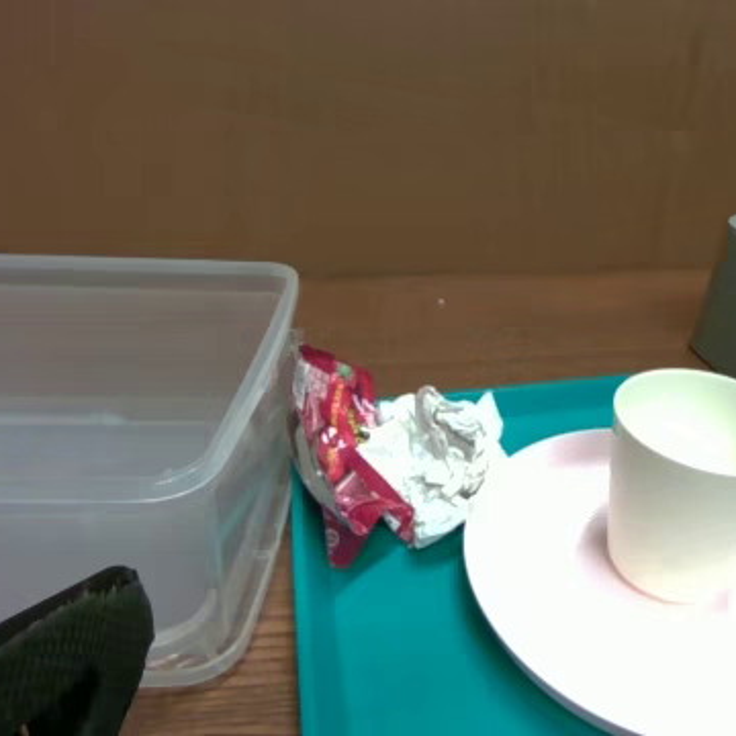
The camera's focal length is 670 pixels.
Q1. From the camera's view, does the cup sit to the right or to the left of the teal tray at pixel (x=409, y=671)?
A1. right

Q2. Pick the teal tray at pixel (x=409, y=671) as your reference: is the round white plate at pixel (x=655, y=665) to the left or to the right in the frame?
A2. right

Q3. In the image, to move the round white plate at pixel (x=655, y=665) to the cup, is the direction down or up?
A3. up

